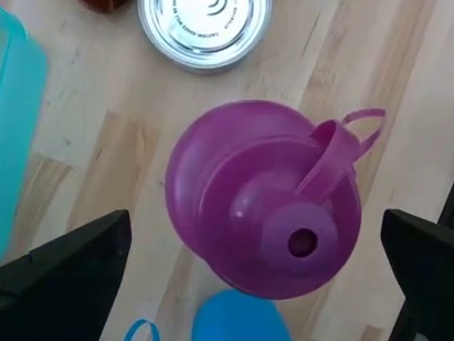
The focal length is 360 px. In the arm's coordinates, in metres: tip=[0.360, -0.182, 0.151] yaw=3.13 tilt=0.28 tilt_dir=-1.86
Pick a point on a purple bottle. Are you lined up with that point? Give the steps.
Purple bottle: pixel (262, 207)
Going straight down, the gripper lands at: (259, 222)
Gap right in the picture ≈ -0.003 m
Gap up in the picture ≈ 0.010 m
Picture right, in the arm's axes = (cos(yaw), sin(yaw)) = (cos(3.13), sin(3.13)) = (-1.000, 0.012)
Picture up, in the arm's axes = (-sin(yaw), cos(yaw)) = (-0.012, -1.000)
Move = gap right × picture right + gap up × picture up = -0.003 × (-1.000, 0.012) + 0.010 × (-0.012, -1.000) = (0.003, -0.010) m
Goal = tip + move = (0.360, -0.182) + (0.003, -0.010) = (0.363, -0.192) m
Distance to move = √(0.003² + (-0.010)²) = 0.010 m
Lined up (within 0.02 m)? 0.010 < 0.02, so yes
